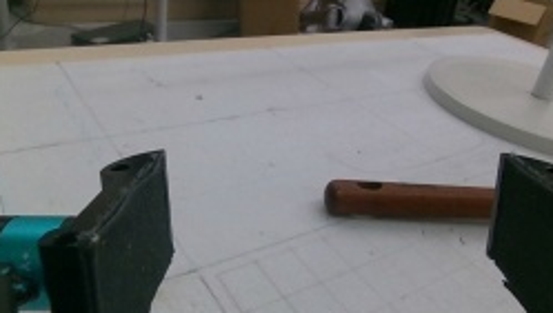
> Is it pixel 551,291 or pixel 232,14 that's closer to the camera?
Pixel 551,291.
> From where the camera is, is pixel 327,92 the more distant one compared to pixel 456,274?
Yes.
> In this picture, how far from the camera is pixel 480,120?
383mm.
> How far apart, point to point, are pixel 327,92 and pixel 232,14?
2585mm.
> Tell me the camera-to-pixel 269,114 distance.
357mm.
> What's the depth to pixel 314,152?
317mm.
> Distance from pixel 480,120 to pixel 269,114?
171mm.
